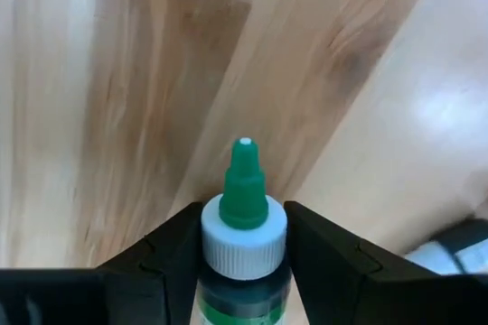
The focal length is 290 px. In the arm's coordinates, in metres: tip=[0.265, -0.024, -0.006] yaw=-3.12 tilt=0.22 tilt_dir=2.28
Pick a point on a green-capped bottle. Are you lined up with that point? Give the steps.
Green-capped bottle: at (242, 221)
Where the gripper would land: (245, 216)
Offset right in the picture: about -0.006 m
Offset up in the picture: about 0.014 m
Picture right, in the arm's axes = (cos(yaw), sin(yaw)) = (cos(-3.12), sin(-3.12)) = (-1.000, -0.022)
Picture up, in the arm's axes = (-sin(yaw), cos(yaw)) = (0.022, -1.000)
Move = offset right * picture right + offset up * picture up = -0.006 * (-1.000, -0.022) + 0.014 * (0.022, -1.000) = (0.006, -0.014) m
New position = tip + move = (0.265, -0.024) + (0.006, -0.014) = (0.271, -0.038) m
Distance to move = sqrt(0.006^2 + (-0.014)^2) = 0.015 m
Lined up (within 0.02 m)? 0.015 < 0.02, so yes
